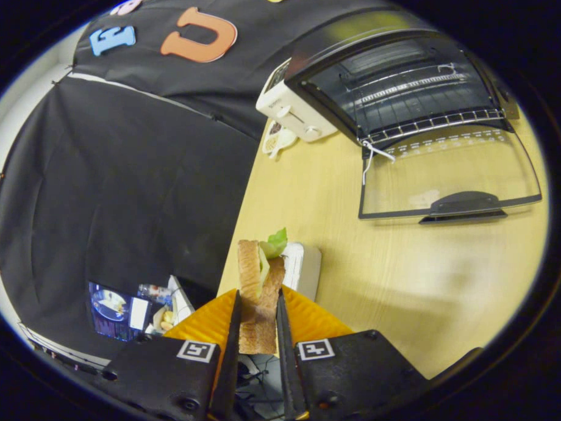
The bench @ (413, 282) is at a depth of 18.4cm.
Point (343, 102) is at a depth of 23.4cm.
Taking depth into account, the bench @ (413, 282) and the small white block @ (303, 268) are 15.4cm apart.
